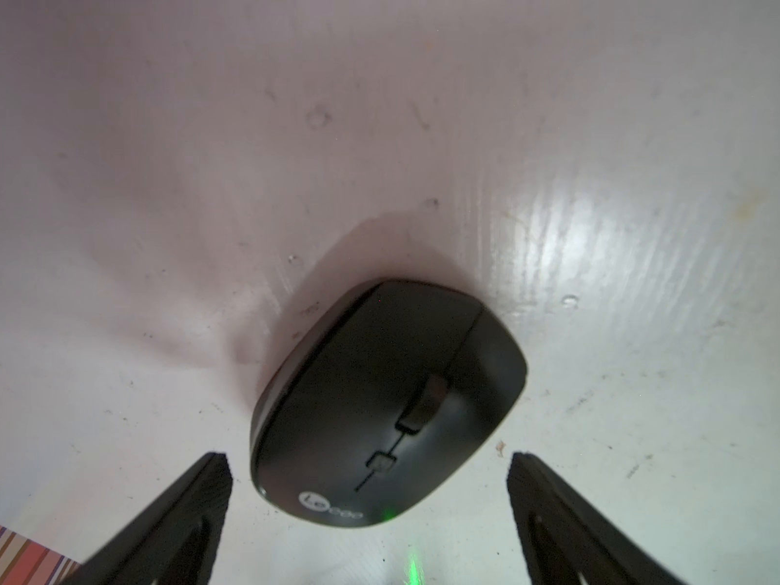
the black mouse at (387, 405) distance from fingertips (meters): 0.030
